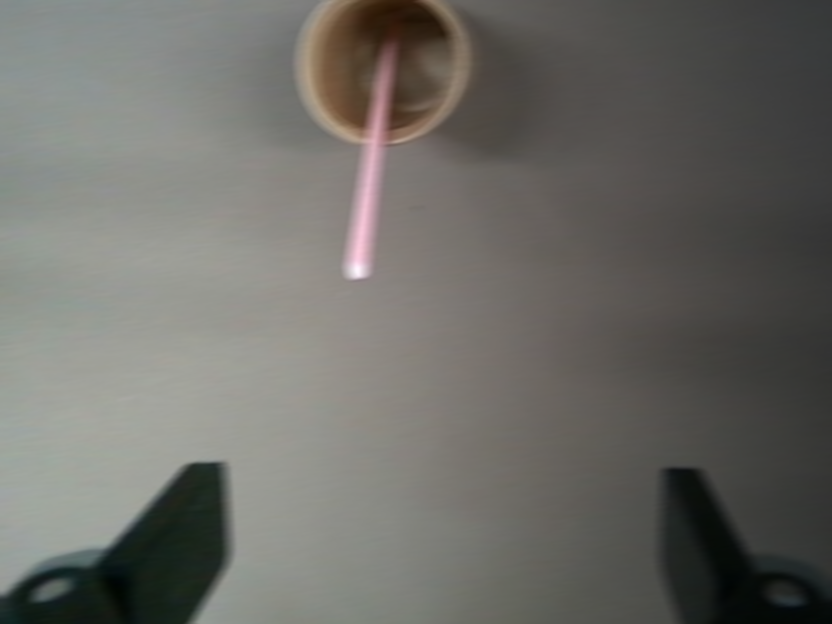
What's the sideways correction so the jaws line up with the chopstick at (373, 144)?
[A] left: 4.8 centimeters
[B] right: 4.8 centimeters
[A] left: 4.8 centimeters
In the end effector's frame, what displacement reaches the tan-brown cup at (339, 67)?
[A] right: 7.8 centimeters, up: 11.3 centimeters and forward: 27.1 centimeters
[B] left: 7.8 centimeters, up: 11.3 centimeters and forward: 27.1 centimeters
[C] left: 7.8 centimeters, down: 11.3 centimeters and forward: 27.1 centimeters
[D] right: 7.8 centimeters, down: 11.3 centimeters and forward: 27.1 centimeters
[B] left: 7.8 centimeters, up: 11.3 centimeters and forward: 27.1 centimeters
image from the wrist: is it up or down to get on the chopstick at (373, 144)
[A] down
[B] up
[B] up
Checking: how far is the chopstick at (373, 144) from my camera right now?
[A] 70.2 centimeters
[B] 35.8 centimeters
[B] 35.8 centimeters
